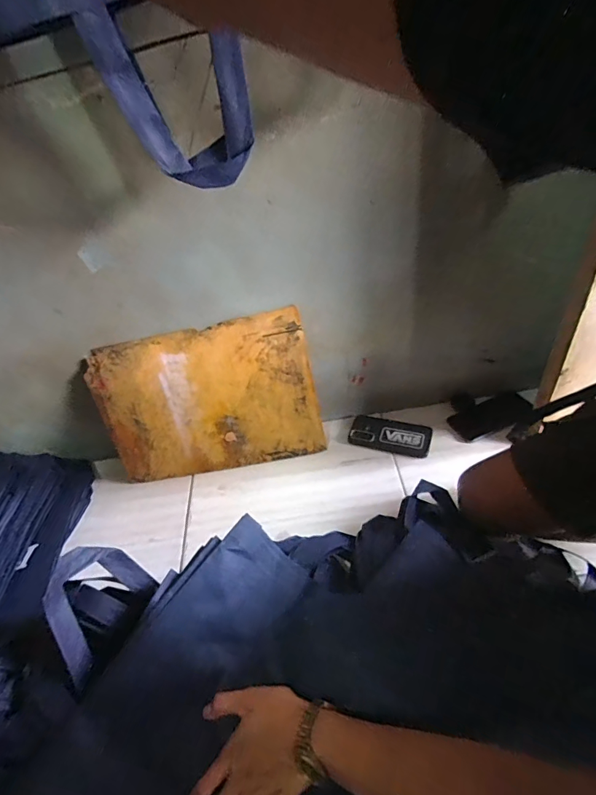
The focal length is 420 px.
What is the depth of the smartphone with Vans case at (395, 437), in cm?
83.6
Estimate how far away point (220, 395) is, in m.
0.771
